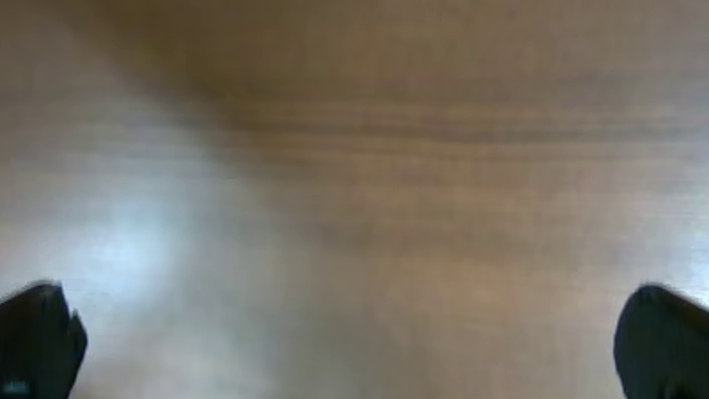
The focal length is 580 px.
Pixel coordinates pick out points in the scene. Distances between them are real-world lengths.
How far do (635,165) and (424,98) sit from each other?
0.107 metres

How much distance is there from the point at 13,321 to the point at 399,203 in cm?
25.6

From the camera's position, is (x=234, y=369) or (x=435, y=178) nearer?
(x=435, y=178)

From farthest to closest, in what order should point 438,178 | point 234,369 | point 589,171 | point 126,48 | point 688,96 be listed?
1. point 234,369
2. point 126,48
3. point 438,178
4. point 589,171
5. point 688,96

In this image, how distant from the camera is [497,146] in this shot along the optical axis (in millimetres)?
295

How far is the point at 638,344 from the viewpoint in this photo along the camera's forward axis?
3.66 inches

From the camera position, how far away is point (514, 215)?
0.307 meters

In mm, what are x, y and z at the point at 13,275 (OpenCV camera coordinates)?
(-276, 61, 465)

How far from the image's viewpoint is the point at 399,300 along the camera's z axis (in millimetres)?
353

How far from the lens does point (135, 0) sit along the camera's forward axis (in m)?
0.326

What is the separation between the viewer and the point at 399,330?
363 mm

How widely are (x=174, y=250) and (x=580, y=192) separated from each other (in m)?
0.263

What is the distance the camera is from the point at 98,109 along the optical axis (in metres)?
0.368

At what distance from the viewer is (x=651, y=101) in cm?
26.3

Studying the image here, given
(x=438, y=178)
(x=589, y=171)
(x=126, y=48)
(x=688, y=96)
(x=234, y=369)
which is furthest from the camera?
(x=234, y=369)

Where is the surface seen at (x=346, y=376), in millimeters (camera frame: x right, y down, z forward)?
(-5, 117, 393)

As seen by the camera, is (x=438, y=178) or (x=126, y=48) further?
(x=126, y=48)

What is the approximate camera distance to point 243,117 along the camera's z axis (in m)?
0.335

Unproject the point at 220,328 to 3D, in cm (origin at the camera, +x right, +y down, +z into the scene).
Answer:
(-9.5, 9.1, 41.3)

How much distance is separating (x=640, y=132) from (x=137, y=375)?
402 millimetres

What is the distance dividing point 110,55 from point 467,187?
23.0cm

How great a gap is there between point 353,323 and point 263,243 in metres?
0.077

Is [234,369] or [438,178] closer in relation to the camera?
[438,178]
